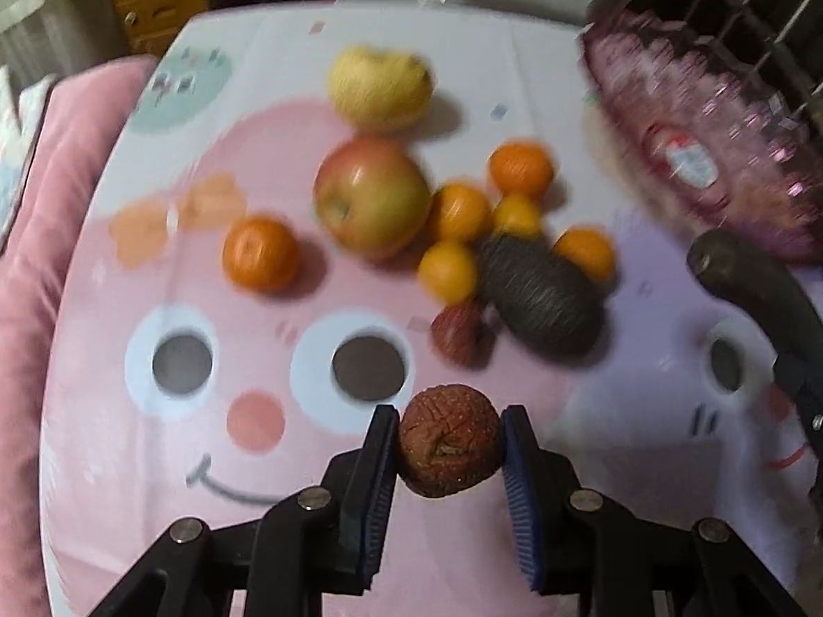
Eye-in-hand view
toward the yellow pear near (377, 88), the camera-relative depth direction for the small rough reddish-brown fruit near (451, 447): farther
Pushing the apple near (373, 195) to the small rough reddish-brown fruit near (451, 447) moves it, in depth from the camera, closer
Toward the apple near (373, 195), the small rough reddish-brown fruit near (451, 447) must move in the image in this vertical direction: up.
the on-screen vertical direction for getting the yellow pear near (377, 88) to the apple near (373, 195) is down
